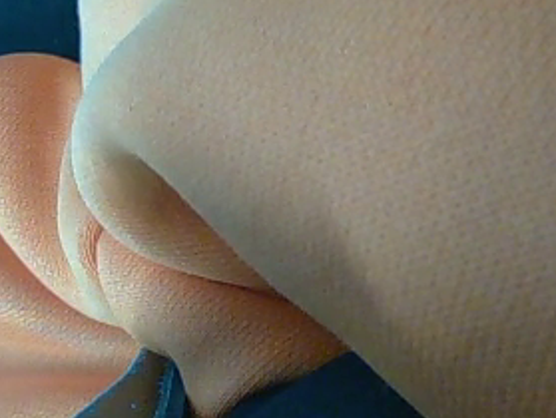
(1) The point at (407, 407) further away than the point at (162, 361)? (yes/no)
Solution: No
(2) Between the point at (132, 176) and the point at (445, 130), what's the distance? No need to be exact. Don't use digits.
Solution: Four centimetres
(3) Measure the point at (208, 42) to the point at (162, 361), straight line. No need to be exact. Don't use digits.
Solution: Five centimetres
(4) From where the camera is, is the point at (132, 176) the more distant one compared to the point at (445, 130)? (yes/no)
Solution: Yes
